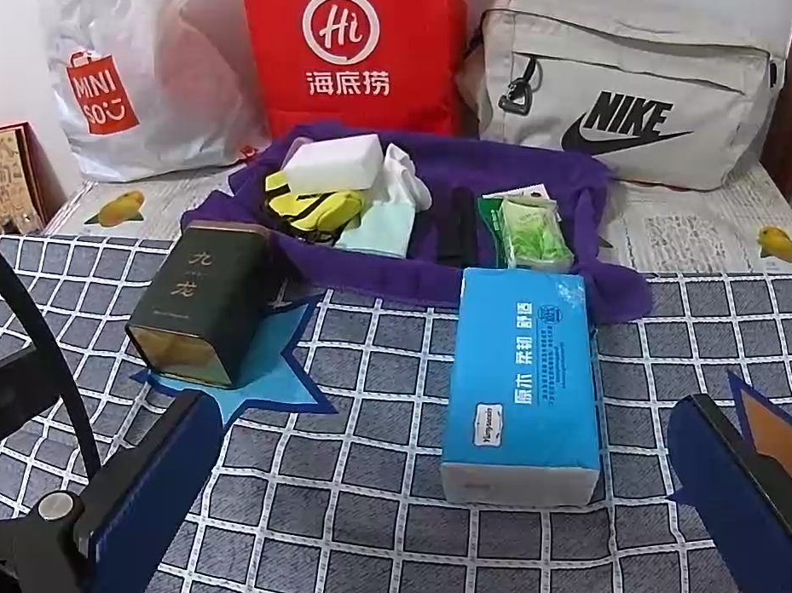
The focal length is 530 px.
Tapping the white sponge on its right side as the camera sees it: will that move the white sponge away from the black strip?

yes

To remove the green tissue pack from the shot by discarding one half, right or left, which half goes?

right

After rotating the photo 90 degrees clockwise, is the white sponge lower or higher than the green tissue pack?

higher

